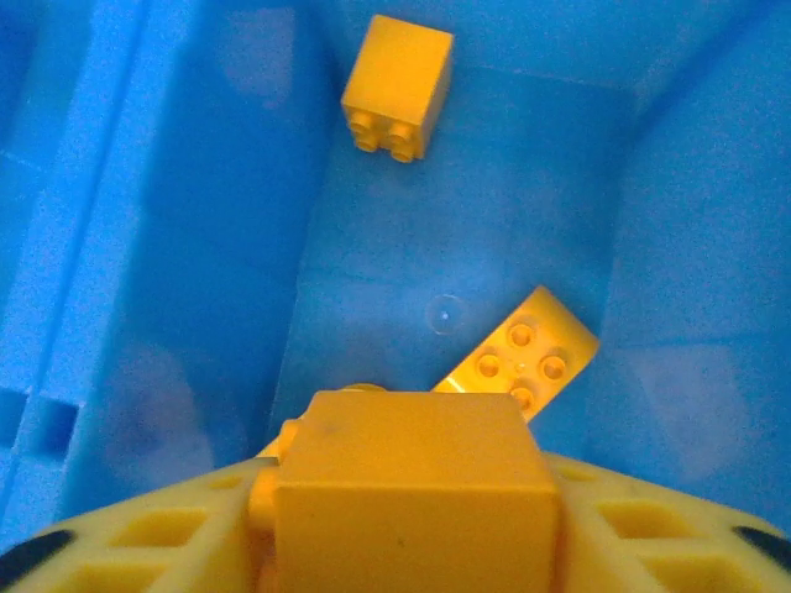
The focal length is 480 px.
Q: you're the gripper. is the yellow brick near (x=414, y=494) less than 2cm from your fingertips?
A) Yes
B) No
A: B
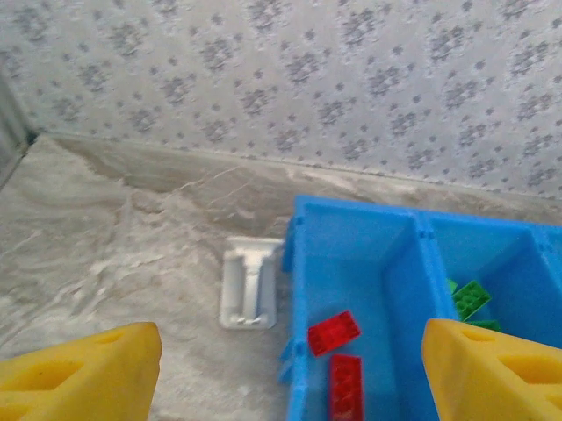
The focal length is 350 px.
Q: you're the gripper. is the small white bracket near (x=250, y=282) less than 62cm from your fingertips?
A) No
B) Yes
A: B
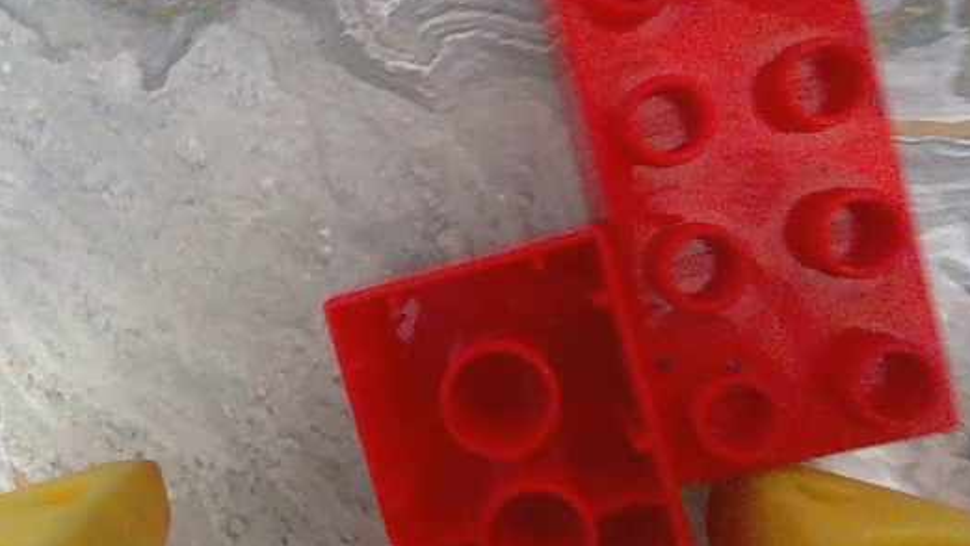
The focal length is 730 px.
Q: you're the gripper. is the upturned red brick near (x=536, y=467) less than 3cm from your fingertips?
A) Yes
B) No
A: A
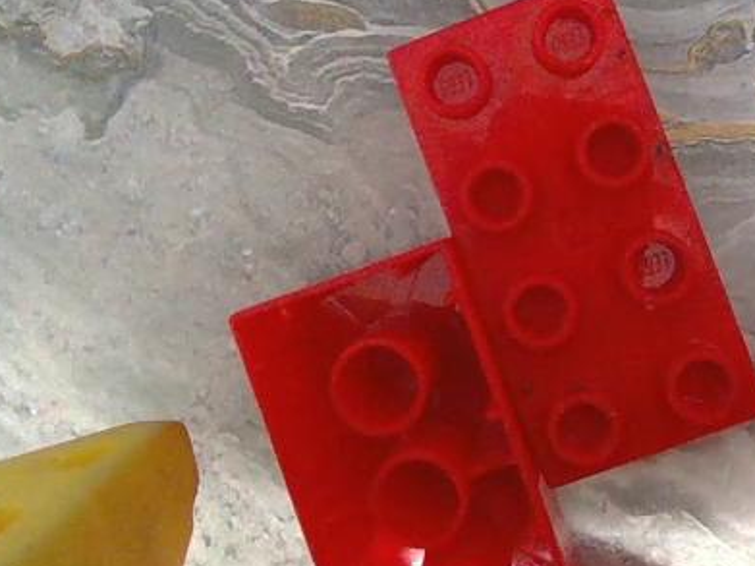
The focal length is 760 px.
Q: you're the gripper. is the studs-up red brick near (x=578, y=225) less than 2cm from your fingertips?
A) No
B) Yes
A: A
